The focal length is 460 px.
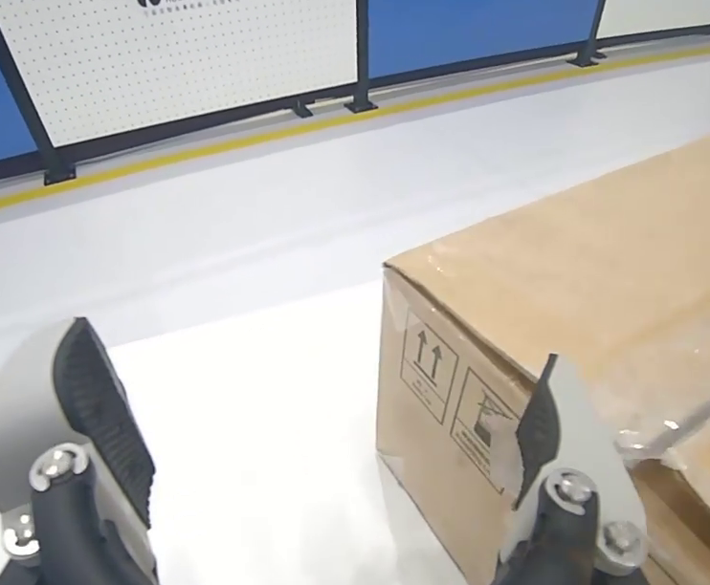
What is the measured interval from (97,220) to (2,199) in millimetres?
542

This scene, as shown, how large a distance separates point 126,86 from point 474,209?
150.6 centimetres

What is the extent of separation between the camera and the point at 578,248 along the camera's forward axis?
201mm

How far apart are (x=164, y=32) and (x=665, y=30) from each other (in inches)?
119.16

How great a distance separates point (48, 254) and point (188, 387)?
1518 millimetres

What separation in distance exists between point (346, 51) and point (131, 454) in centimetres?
245.5

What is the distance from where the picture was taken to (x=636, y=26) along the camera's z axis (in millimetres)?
2925

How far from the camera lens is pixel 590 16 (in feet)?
9.002

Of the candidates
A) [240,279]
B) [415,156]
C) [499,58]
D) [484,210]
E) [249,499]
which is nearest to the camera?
[249,499]

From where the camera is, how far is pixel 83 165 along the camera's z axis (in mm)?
2006

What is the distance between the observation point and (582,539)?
78 mm

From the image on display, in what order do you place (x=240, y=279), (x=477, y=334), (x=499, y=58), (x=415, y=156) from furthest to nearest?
(x=499, y=58) → (x=415, y=156) → (x=240, y=279) → (x=477, y=334)

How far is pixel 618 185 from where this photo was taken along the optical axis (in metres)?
0.242

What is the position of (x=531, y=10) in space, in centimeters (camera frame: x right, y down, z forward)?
(92.2, -148.5, 255.4)

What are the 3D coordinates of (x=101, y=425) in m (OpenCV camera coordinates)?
(-0.057, 0.030, 0.096)

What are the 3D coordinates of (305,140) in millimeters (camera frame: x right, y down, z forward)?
(-224, -693, 2142)

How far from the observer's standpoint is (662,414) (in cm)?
13.3

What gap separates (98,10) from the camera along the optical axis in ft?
5.583

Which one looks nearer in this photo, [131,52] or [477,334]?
[477,334]

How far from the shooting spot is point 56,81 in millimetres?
1754

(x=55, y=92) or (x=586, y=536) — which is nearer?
(x=586, y=536)

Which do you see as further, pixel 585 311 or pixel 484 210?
pixel 484 210

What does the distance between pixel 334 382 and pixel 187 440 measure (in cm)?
11.9
